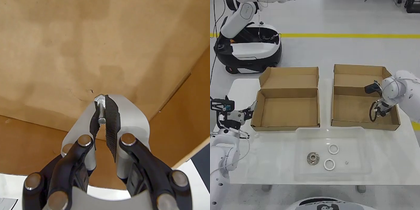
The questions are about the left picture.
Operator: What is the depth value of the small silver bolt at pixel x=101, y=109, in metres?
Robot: Maybe 0.125 metres.
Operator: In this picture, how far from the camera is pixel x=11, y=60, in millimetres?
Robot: 129 millimetres.
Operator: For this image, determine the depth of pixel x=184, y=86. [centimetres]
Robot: Close to 14.4 centimetres.
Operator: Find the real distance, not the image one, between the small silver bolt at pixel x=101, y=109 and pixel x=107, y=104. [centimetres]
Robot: The distance is about 0.8 centimetres.
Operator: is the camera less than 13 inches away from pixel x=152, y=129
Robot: yes
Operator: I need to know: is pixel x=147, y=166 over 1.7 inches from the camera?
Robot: yes
